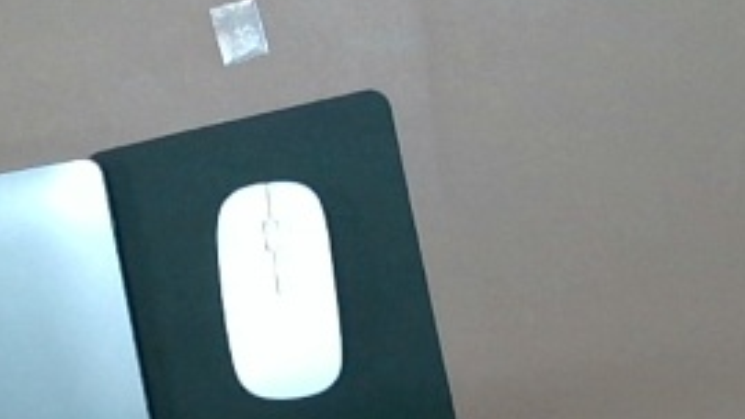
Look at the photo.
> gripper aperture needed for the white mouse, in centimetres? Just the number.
5.9
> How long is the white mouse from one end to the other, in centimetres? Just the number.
11.4
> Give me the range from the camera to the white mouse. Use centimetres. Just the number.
55.5
